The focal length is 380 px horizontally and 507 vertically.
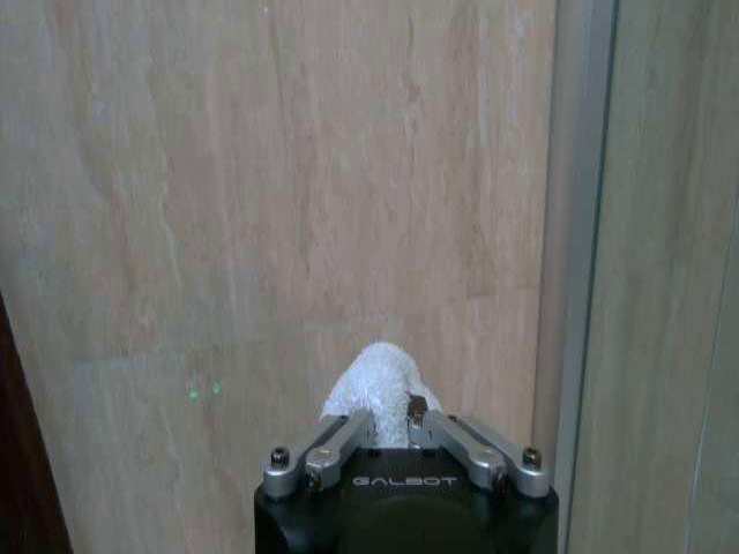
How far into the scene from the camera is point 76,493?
13.73 inches

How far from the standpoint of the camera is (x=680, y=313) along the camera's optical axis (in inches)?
17.85

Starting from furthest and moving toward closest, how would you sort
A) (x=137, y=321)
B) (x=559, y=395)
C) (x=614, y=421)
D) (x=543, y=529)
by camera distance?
(x=614, y=421)
(x=559, y=395)
(x=137, y=321)
(x=543, y=529)

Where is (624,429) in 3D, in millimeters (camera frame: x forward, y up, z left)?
(471, -139, -317)

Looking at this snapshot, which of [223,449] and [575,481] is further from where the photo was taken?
[575,481]

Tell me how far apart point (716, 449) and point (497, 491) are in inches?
22.74

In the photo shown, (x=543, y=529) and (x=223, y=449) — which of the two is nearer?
(x=543, y=529)

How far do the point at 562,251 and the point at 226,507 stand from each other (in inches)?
15.58

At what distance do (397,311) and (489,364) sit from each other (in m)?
0.12

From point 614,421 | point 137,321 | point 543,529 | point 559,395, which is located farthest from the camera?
point 614,421

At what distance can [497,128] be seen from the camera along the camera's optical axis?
1.193ft

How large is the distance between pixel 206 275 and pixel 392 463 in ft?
0.83

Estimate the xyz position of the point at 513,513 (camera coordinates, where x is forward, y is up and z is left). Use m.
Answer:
(0.123, -0.057, -0.046)

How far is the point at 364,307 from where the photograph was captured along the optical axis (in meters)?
0.37

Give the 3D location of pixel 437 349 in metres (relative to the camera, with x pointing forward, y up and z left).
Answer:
(0.396, -0.052, -0.067)

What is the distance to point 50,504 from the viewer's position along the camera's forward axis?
336mm

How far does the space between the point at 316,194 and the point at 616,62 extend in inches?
12.44

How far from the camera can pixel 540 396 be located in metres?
0.42

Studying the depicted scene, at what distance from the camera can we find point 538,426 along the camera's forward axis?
431 mm

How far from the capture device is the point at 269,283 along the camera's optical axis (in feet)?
1.14

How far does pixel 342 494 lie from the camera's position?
5.12 inches

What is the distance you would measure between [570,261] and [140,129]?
0.40m

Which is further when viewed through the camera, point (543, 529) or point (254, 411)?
point (254, 411)
